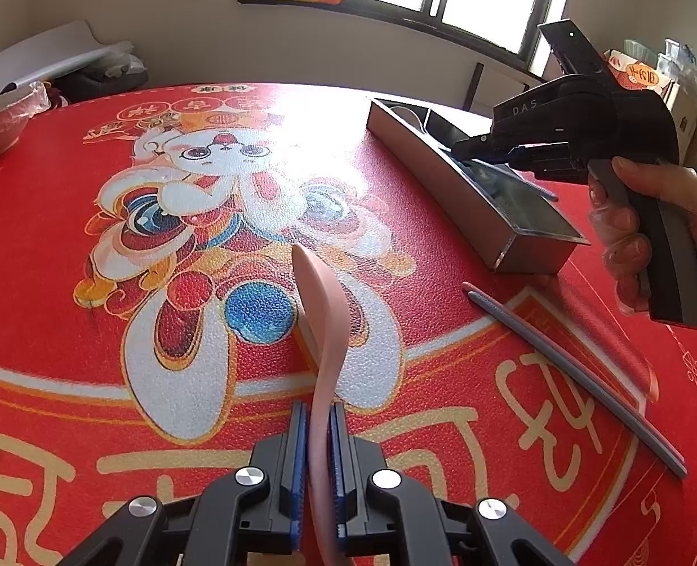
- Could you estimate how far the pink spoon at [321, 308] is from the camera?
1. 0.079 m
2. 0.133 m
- 2. 0.133 m
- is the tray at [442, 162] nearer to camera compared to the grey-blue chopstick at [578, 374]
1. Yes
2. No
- 2. No
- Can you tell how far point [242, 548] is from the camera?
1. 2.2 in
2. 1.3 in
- 1. 2.2 in
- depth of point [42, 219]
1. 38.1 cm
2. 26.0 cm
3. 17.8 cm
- 3. 17.8 cm
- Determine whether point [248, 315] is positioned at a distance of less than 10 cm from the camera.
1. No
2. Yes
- 1. No
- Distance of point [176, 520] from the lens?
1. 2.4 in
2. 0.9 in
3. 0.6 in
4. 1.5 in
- 1. 2.4 in
